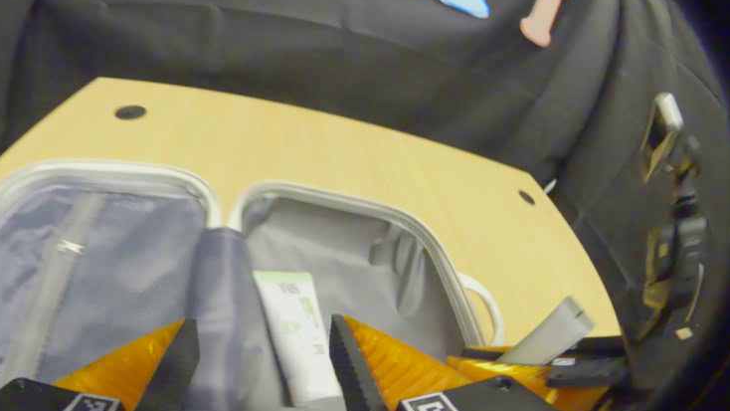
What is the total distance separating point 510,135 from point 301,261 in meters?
1.03

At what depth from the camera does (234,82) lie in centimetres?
80.0

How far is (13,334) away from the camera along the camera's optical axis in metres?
0.11

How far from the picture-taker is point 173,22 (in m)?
0.63

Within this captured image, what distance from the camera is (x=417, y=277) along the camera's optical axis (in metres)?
0.37

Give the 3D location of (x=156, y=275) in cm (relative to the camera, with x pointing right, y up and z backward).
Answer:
(-16.9, -7.0, -21.9)

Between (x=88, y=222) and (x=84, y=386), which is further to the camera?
(x=88, y=222)

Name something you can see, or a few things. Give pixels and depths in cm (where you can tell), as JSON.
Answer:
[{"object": "small suitcase", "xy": [105, 170], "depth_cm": 24.0}, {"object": "zipped mesh panel", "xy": [66, 277]}]

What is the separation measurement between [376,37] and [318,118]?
14.17 inches

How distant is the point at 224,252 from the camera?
0.774 feet

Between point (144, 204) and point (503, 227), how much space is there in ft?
2.19

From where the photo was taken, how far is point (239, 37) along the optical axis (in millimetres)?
715

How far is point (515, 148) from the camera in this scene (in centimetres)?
112.8

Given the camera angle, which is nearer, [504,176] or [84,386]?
[84,386]

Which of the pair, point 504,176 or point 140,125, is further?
point 504,176

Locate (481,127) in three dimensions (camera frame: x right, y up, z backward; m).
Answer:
(0.429, 0.294, -1.048)

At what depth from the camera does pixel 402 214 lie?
38.1 cm

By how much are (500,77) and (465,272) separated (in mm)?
781
